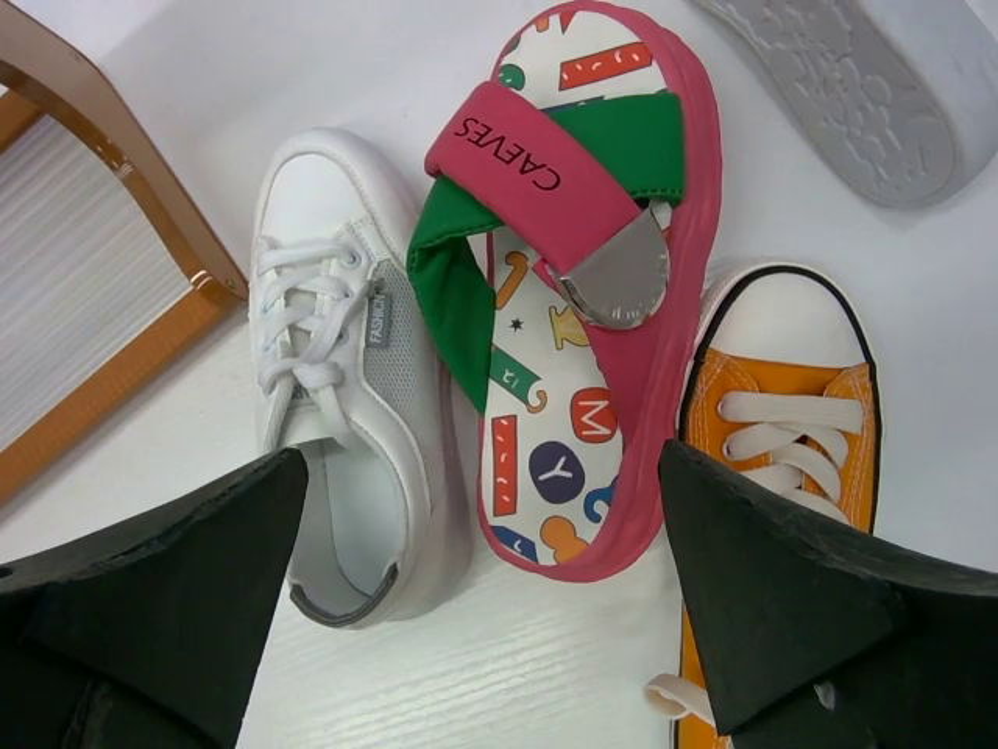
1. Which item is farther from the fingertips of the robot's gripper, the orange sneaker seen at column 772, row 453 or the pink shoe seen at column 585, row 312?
orange sneaker
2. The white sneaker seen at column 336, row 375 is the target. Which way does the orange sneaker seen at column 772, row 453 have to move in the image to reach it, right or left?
left
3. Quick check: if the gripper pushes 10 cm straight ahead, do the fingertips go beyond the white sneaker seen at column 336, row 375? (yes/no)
Yes
